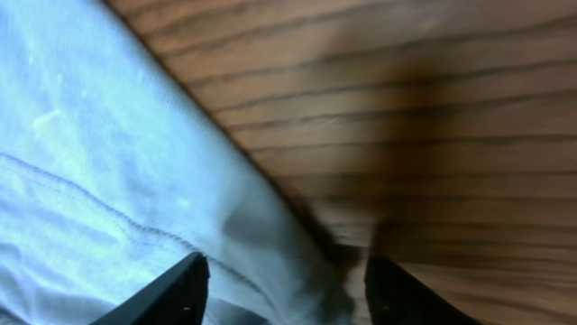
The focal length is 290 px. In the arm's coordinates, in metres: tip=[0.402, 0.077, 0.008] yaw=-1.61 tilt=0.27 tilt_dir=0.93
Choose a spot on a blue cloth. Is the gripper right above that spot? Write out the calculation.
Blue cloth: at (132, 190)
Spot straight below the gripper: (292, 251)
Gap right in the image ~ -0.069 m
Gap up in the image ~ 0.015 m
Image right, in the arm's axes = (cos(yaw), sin(yaw)) = (cos(-1.61), sin(-1.61)) = (-0.039, -0.999)
Image up, in the arm's axes = (-sin(yaw), cos(yaw)) = (0.999, -0.039)
Move = gap right * image right + gap up * image up = -0.069 * (-0.039, -0.999) + 0.015 * (0.999, -0.039) = (0.018, 0.068) m
Target = tip + move = (0.402, 0.077) + (0.018, 0.068) = (0.420, 0.145) m
Distance to move = sqrt(0.018**2 + 0.068**2) = 0.070 m
Lined up (within 0.02 m)? 0.070 >= 0.02, so no
